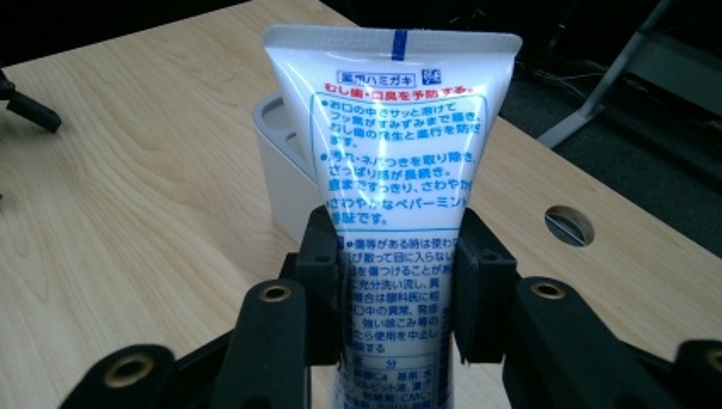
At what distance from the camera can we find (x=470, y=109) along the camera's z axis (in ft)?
0.274

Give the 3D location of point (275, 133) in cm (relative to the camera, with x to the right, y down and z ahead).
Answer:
(-5.5, -4.7, 24.1)

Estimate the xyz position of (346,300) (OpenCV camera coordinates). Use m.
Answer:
(-0.003, 0.022, 0.085)

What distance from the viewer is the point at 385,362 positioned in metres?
0.085

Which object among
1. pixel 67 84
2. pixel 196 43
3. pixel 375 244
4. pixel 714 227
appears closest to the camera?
pixel 375 244

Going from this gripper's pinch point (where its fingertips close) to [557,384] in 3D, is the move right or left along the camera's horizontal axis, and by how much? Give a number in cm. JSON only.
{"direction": "right", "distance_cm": 2.0}

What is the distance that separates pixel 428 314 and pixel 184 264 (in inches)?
10.56

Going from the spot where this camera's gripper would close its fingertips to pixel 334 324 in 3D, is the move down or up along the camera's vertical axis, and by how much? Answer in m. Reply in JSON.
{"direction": "down", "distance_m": 0.017}

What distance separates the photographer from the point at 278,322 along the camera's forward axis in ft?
0.202

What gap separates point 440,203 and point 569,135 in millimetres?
1674

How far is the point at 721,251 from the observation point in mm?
1243

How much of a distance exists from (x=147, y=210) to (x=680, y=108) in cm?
218.7

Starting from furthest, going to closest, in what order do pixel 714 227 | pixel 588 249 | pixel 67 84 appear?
pixel 714 227
pixel 67 84
pixel 588 249

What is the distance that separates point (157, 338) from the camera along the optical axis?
0.264 meters

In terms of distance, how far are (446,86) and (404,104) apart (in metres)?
0.010

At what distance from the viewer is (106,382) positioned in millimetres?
53

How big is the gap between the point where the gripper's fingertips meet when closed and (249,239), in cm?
23.4

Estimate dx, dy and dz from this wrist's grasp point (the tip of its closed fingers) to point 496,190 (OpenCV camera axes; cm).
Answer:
(13.5, -2.5, 27.5)

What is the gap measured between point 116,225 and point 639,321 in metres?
0.455

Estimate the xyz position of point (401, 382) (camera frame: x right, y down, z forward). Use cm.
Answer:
(1.0, 4.1, 8.6)

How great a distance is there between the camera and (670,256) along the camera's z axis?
358mm

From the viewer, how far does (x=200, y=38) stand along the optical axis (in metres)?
0.499

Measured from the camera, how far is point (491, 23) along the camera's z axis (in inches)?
73.20

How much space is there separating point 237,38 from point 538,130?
1379mm

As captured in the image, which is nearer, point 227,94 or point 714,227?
point 227,94

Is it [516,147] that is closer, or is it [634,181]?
[516,147]

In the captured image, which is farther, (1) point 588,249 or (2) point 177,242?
(1) point 588,249
